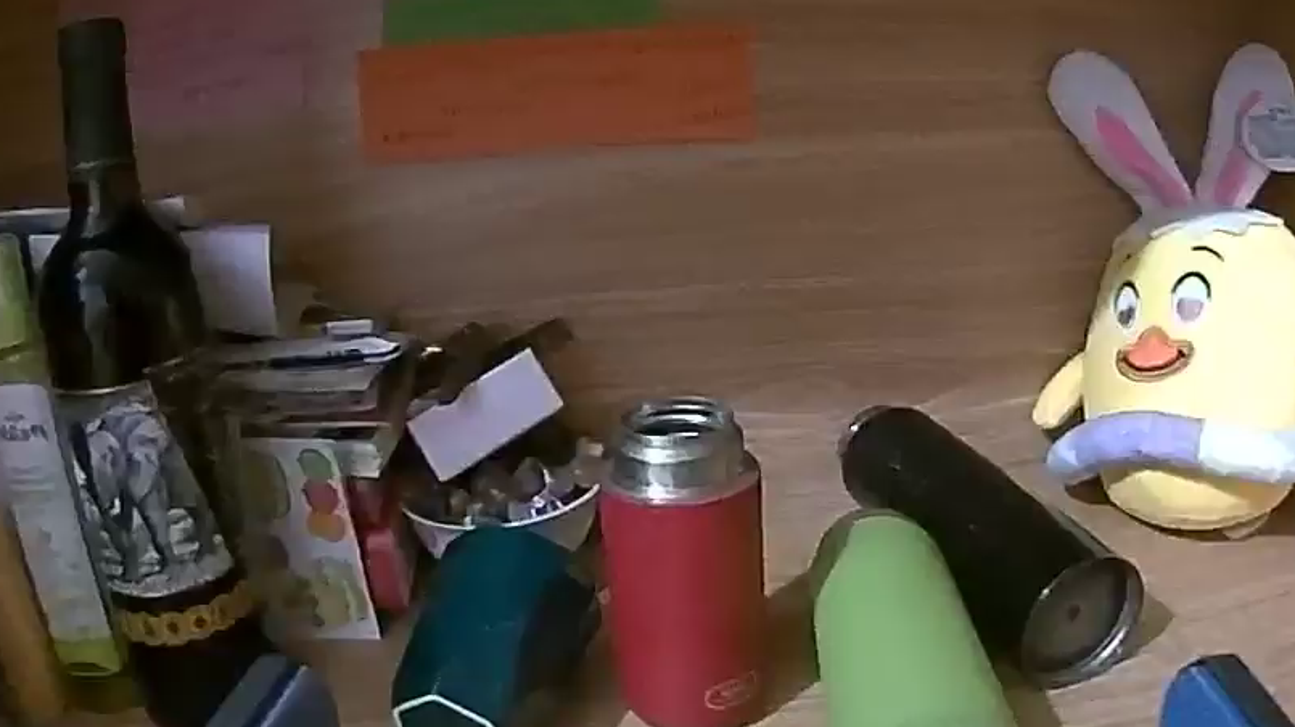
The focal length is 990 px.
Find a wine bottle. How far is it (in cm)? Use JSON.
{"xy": [124, 375], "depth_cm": 30.7}
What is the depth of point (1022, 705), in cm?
38.2
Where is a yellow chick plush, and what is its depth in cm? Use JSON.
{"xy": [1210, 375], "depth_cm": 45.7}
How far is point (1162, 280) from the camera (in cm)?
48.7
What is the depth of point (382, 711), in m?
0.39
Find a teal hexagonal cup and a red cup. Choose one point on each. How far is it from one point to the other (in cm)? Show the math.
Teal hexagonal cup: at (494, 652), depth ≈ 34.2 cm
Red cup: at (682, 587), depth ≈ 34.9 cm
Difference in the image plane ≈ 7.3 cm
Depth difference = 34.9 - 34.2 = 0.7 cm
Total distance = √(difference in the image plane² + depth difference²) = √(7.3² + 0.7²) = 7.3 cm
